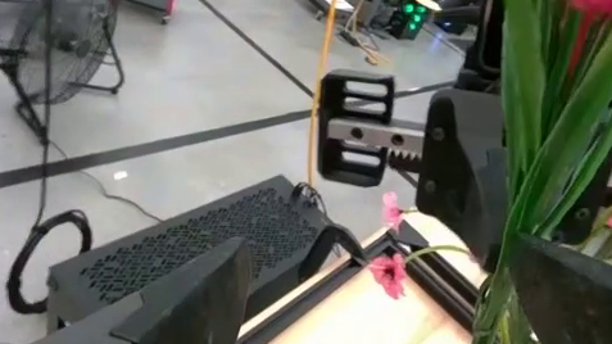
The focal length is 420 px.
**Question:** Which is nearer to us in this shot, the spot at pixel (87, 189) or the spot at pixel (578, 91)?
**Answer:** the spot at pixel (578, 91)

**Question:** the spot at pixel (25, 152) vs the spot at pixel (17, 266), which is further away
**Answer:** the spot at pixel (25, 152)

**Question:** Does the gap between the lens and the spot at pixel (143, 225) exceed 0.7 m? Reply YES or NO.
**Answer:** YES

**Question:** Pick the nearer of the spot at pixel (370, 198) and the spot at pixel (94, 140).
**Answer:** the spot at pixel (94, 140)

